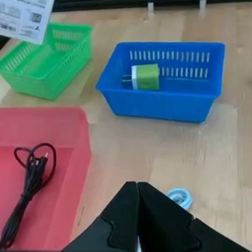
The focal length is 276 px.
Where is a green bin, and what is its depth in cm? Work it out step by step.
Pixel: (42, 60)
Opposite edges: (16, 90), (82, 24)
Apparent size = √((82 - 16)² + (90 - 24)²) = 93 px
Physical size ≈ 16.4 cm
Depth = focal length × physical size / apparent size = 276 × 16.4 / 93 = 48.7 cm
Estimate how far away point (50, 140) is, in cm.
37.3
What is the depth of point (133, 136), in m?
0.370
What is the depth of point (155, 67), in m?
0.401
